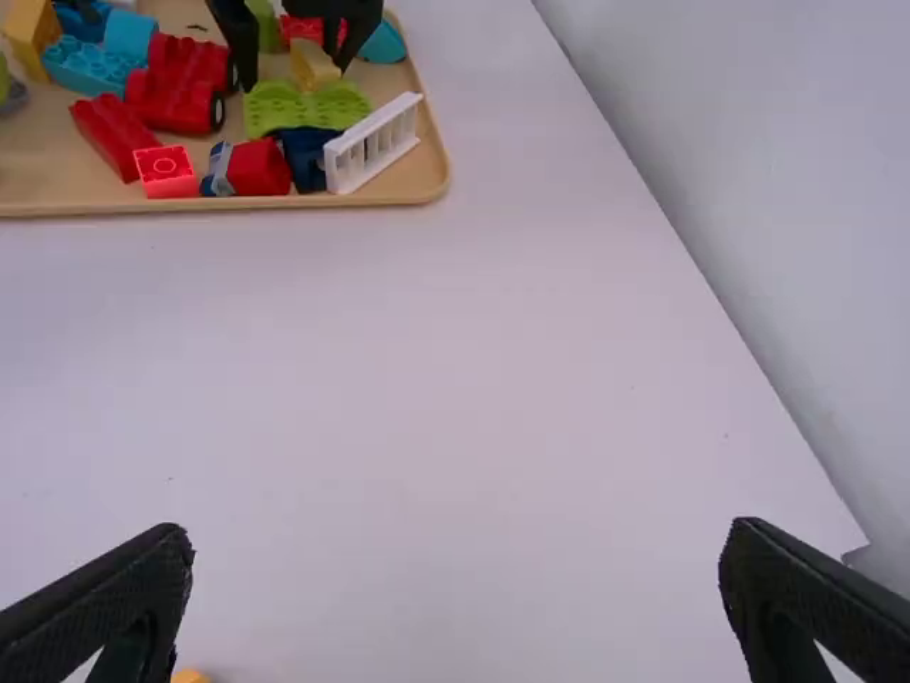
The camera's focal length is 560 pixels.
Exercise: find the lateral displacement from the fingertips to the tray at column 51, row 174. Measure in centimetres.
26.9 cm left.

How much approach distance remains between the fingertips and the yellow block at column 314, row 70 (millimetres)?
402 mm.

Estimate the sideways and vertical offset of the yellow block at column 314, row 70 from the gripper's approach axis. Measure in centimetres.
11.1 cm left; 7.9 cm up.

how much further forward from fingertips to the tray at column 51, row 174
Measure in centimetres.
30.6 cm.

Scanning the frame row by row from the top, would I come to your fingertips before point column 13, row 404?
No.

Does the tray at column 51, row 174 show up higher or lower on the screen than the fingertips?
Higher.

